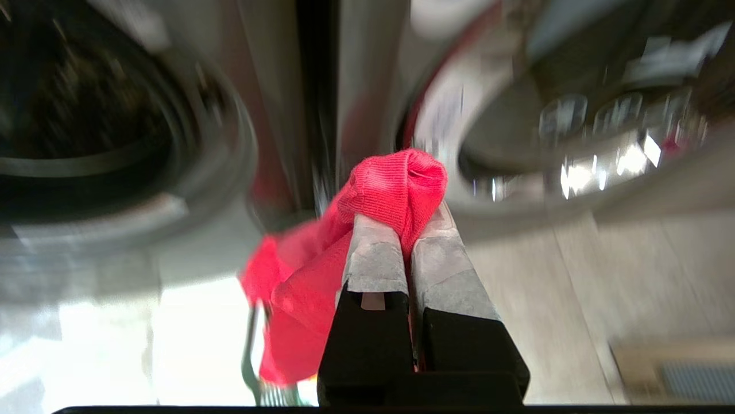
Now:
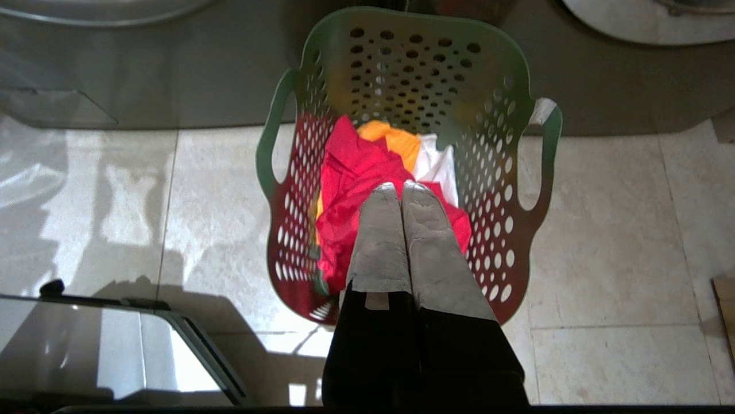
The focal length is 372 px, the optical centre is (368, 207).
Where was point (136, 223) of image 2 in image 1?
[129, 377]
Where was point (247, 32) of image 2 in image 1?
[217, 230]
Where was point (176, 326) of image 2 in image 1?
out of view
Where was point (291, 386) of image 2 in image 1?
out of view
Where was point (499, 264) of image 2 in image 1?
hidden
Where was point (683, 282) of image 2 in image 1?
[588, 349]
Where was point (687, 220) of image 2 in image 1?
[584, 296]
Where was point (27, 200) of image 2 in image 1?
[24, 372]
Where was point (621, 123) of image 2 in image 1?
[519, 230]
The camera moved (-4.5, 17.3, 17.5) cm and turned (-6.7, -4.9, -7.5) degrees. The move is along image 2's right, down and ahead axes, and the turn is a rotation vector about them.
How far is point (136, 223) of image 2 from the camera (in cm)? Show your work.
Same point in image 1: (129, 377)
Lens distortion: small
Without the rotation = (129, 377) rotated by (6.7, 4.9, 7.5) degrees = (164, 293)
Shift in y = 293 - 223 = 70 px
Pixels from centre = 293 - 207 = 86 px
Depth = (focal length · move down - pixels from centre · move ahead) / shift = (372 · 17.3 - 86 · 17.5) / 70 = (6435.6 - 1505) / 70 = 4930.6 / 70 = 70.4 cm
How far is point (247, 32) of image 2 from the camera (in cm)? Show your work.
Same point in image 1: (217, 230)
Lens distortion: small
Without the rotation = (217, 230) rotated by (6.7, 4.9, 7.5) degrees = (254, 169)
Shift in y = 169 - 32 = 137 px
Pixels from centre = 169 - 207 = -38 px
Depth = (focal length · move down - pixels from centre · move ahead) / shift = (372 · 17.3 - (-38) · 17.5) / 137 = (6435.6 - (-665)) / 137 = 7100.6 / 137 = 51.8 cm
